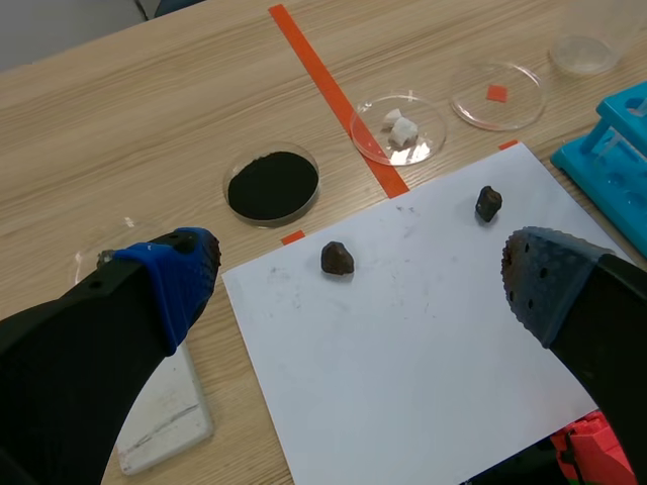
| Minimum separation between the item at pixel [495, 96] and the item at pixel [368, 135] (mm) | 17mm |
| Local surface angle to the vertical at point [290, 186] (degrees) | 89° |
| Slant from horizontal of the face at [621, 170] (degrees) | 8° |
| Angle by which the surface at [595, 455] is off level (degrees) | 85° |
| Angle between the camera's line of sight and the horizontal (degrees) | 61° |
